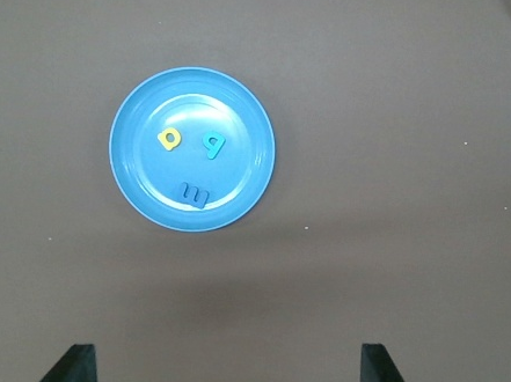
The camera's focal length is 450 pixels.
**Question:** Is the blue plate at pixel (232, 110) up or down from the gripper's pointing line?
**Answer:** up

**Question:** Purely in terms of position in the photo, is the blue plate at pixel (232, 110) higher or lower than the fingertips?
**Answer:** higher

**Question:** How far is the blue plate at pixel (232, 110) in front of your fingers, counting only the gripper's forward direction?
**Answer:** 0.400 m

